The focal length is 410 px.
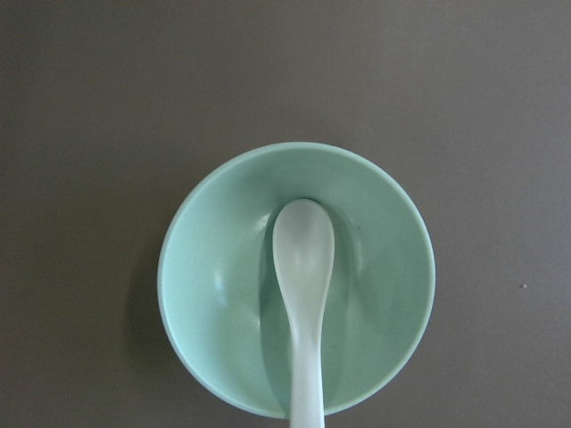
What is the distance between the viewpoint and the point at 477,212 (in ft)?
0.863

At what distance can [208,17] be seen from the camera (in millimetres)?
242

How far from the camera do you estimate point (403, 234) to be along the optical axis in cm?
21.1

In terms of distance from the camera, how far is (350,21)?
24.9 cm

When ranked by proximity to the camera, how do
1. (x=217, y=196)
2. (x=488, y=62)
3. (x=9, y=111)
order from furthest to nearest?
(x=488, y=62) → (x=9, y=111) → (x=217, y=196)

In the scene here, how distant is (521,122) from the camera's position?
10.33 inches

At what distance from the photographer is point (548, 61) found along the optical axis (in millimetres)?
262

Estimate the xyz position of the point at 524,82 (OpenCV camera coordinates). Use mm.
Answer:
(151, -83, 261)

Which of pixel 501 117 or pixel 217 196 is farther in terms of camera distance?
pixel 501 117

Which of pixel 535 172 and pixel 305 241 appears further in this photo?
pixel 535 172

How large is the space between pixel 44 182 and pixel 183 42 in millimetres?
115

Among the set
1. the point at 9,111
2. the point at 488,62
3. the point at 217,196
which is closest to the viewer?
the point at 217,196

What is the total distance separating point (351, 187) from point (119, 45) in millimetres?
157

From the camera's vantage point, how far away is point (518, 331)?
0.270 metres

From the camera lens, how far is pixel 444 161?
0.259 metres

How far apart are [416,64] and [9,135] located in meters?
0.244

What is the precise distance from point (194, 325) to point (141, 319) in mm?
53

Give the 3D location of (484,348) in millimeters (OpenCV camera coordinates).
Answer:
(129, 88, 268)

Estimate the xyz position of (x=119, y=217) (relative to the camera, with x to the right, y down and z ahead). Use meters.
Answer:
(-0.099, 0.003, 0.243)

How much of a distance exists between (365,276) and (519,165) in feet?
0.412

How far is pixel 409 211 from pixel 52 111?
8.13 inches

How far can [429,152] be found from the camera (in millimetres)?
258
